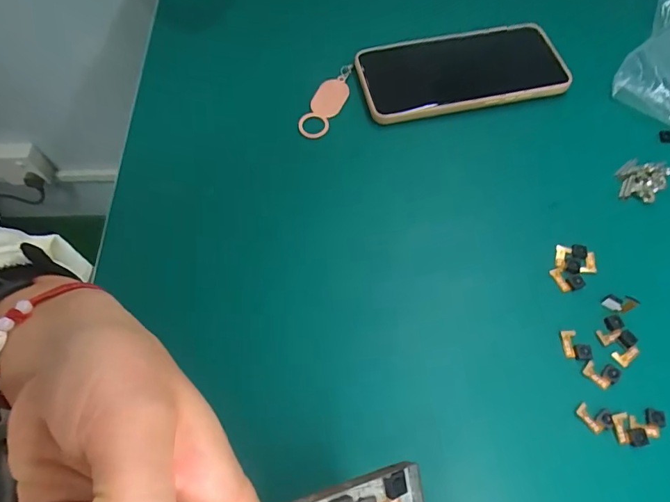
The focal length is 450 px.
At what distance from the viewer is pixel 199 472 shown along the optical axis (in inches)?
5.45

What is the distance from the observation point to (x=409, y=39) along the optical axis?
14.61 inches

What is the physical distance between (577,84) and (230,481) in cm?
38.3

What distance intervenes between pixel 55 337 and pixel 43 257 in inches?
2.95

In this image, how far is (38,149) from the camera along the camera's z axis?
0.931m

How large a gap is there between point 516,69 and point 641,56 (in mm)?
117

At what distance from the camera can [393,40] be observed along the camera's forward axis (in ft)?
1.178

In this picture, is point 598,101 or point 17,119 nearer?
point 598,101

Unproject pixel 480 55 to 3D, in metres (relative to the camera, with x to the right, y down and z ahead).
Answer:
(0.135, -0.182, 0.421)

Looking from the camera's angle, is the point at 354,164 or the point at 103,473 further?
the point at 354,164

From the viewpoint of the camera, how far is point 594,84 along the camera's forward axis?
1.220ft

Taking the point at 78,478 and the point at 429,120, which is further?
the point at 429,120

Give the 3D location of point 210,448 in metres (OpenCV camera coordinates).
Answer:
(-0.040, 0.063, 0.144)

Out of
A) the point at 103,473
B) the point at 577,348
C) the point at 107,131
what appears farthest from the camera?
the point at 107,131

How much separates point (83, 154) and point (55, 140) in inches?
2.29

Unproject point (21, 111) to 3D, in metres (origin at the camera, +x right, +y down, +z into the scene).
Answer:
(-0.612, -0.272, 0.883)

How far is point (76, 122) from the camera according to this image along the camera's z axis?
2.823 ft

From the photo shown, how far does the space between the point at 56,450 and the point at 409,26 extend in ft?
1.123

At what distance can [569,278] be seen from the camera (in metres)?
0.290

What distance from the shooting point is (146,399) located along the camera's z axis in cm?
12.6

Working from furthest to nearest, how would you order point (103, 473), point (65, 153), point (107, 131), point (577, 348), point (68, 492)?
1. point (65, 153)
2. point (107, 131)
3. point (577, 348)
4. point (68, 492)
5. point (103, 473)

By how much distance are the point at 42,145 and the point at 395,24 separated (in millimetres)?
882

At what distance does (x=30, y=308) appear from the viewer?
19.2 centimetres
